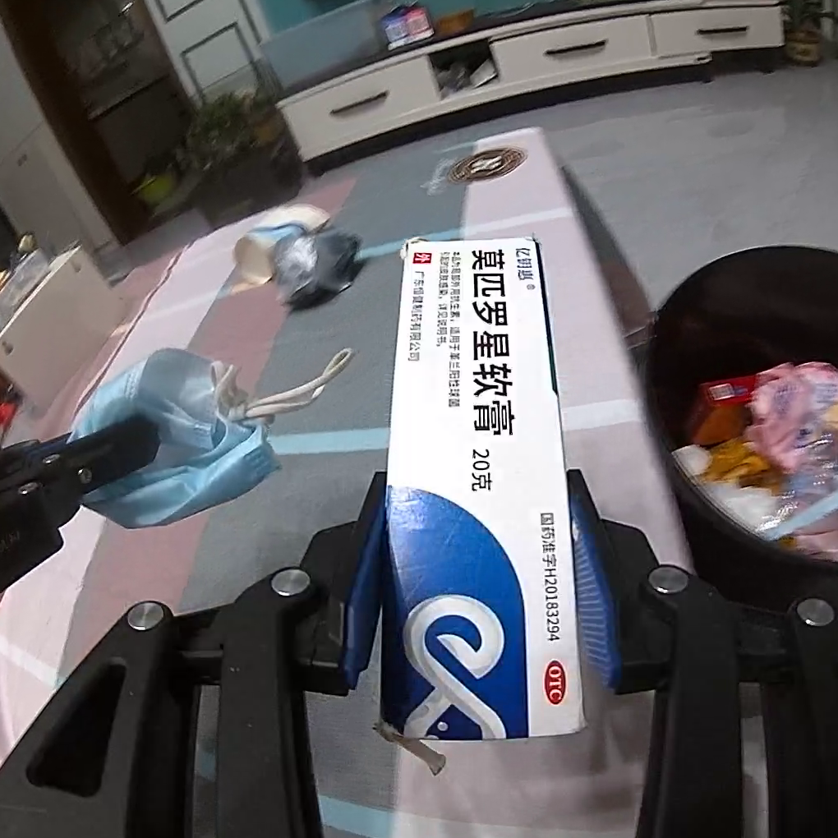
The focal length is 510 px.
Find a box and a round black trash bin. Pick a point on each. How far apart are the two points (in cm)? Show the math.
Box: at (478, 642), depth ≈ 8.8 cm
Round black trash bin: at (761, 308), depth ≈ 31.3 cm
Gap across the image ≈ 21.3 cm
Depth gap = 31.3 − 8.8 = 22.5 cm
Total distance = √(gap across the image² + depth gap²) = √(21.3² + 22.5²) = 31.0 cm
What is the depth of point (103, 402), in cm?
14.6
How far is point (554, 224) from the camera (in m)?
0.394
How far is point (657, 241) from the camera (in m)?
1.026
